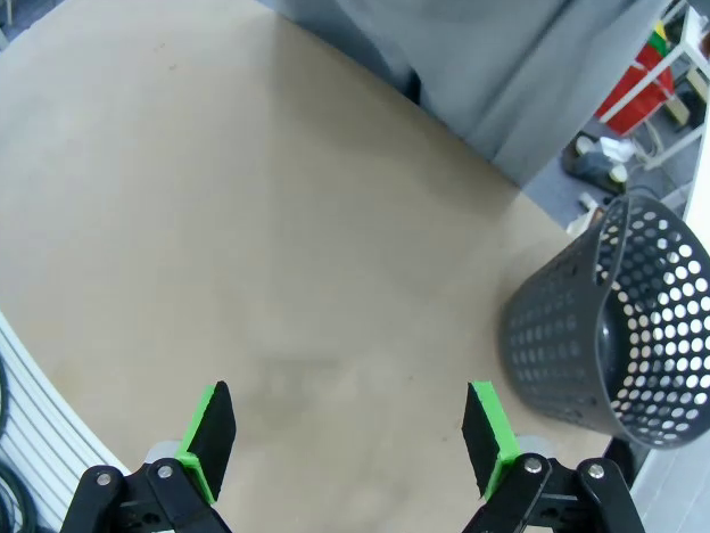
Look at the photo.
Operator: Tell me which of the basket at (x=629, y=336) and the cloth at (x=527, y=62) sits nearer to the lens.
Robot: The cloth.
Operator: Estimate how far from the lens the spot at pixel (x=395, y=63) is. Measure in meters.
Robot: Approx. 0.518 m.
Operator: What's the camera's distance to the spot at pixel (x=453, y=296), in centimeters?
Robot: Approx. 48.4 cm.
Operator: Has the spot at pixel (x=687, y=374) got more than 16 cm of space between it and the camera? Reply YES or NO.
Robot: YES.
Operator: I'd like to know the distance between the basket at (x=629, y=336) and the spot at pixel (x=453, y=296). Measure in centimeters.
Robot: Approx. 26.7 cm.
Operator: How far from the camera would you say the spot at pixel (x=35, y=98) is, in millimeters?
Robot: Approx. 466 mm.
